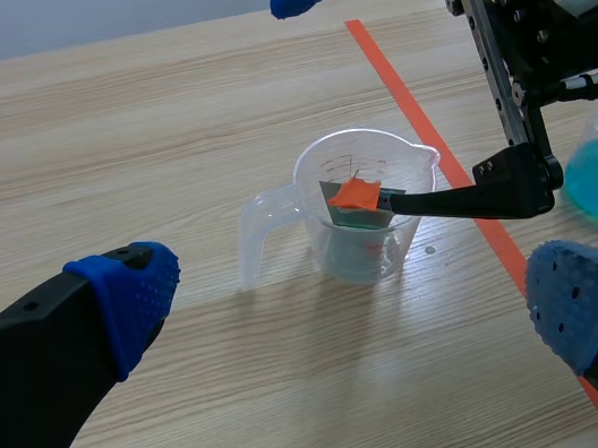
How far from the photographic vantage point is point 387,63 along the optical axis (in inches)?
19.99

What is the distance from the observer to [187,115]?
471 millimetres

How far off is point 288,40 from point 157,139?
211 millimetres

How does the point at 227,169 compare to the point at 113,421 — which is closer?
the point at 113,421

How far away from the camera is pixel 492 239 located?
0.359 metres

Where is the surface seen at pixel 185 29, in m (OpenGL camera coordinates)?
(-0.142, 0.243, -0.571)

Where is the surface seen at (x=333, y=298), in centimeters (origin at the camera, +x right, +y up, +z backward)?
(2.6, -5.6, -33.5)

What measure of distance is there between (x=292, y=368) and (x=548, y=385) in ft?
0.570

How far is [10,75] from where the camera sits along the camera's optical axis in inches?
20.81

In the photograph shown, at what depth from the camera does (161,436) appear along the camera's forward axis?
28.3 centimetres

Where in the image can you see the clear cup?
[342,258]

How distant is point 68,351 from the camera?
0.080 meters

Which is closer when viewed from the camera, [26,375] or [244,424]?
[26,375]

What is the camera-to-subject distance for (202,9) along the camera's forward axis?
3.692ft

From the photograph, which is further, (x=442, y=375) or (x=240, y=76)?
(x=240, y=76)

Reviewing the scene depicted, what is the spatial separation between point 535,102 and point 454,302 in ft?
0.571

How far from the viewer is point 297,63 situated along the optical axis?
0.515 metres

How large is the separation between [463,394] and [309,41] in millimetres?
431
